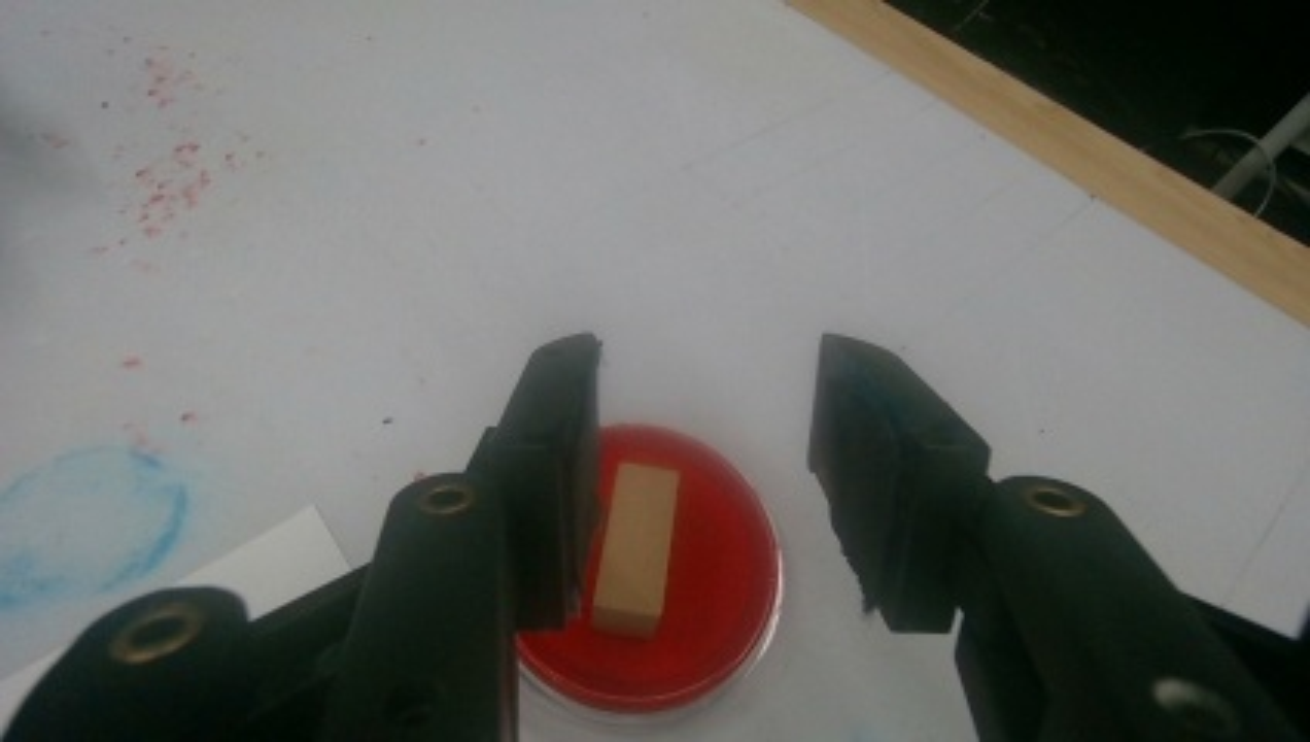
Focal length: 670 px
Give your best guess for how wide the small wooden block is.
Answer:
Maybe 1.4 cm.
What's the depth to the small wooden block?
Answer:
Its depth is about 14.9 cm.
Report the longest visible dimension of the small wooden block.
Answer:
Around 3.8 cm long.
